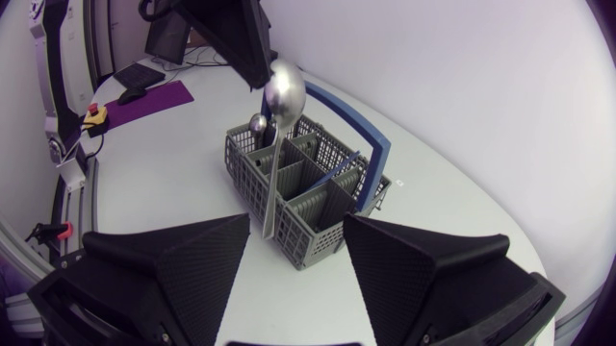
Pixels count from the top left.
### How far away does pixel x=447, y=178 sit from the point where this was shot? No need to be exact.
Maybe 512 millimetres.

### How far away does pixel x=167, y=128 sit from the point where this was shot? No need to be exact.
Maybe 511 millimetres.

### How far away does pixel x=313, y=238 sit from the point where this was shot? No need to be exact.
Maybe 218 millimetres.

